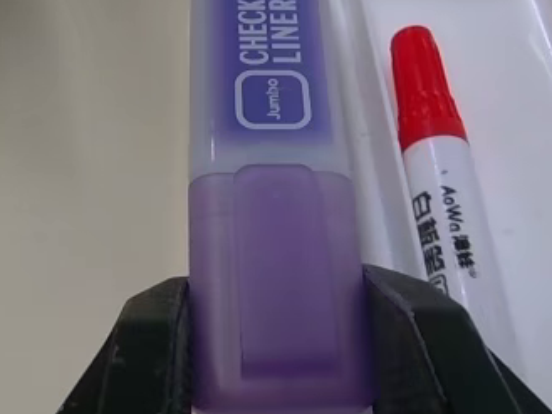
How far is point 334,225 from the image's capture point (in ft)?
0.33

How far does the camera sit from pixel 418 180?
15.1 cm

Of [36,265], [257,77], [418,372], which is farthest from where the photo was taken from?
[36,265]

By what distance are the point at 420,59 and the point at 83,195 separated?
9.0cm

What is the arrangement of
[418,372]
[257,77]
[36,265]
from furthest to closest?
[36,265], [257,77], [418,372]

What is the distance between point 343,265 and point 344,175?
0.64 inches

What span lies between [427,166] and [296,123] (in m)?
0.05

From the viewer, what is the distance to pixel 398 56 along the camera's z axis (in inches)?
6.62

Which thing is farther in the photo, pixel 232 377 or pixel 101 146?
pixel 101 146

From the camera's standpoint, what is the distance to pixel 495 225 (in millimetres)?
162

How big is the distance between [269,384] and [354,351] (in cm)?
1.3

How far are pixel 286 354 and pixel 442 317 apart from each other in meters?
0.02

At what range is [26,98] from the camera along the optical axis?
7.15 inches

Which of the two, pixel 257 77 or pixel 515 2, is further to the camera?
pixel 515 2

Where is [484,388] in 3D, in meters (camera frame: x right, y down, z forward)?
(0.021, 0.018, 0.069)

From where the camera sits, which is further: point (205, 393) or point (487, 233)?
point (487, 233)

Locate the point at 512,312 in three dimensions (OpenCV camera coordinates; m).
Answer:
(0.052, 0.024, 0.151)

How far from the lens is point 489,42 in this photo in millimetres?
188

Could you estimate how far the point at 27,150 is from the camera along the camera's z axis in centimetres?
17.3

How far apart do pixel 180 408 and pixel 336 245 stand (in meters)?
0.04

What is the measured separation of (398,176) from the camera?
0.16 meters

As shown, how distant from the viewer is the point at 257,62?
11.3cm

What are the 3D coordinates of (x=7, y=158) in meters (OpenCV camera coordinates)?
(-0.072, -0.013, 0.171)
